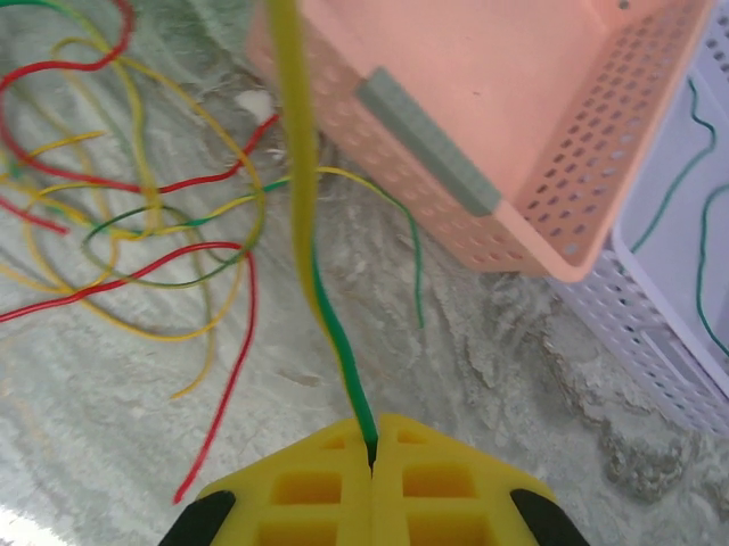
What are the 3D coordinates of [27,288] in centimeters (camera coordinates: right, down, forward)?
(-14.4, 0.6, 18.7)

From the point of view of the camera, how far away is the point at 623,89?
305 mm

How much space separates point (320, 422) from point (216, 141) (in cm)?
15.8

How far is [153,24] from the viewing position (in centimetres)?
21.8

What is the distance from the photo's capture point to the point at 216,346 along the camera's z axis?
220 millimetres

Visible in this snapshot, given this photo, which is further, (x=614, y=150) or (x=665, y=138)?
(x=665, y=138)

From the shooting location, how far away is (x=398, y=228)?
0.273m

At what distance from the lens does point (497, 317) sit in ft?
0.994

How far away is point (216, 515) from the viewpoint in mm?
58

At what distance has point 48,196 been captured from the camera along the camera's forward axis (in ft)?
0.632

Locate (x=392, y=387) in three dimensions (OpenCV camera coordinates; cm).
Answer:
(1.6, 6.7, 26.3)

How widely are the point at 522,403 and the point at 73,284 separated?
0.276m

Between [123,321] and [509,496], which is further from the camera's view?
[123,321]

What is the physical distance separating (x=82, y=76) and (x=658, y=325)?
337 mm

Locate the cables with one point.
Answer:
(149, 205)

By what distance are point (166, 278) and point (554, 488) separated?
294 millimetres

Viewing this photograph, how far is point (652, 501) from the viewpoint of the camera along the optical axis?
0.364m

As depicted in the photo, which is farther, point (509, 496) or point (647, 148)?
point (647, 148)
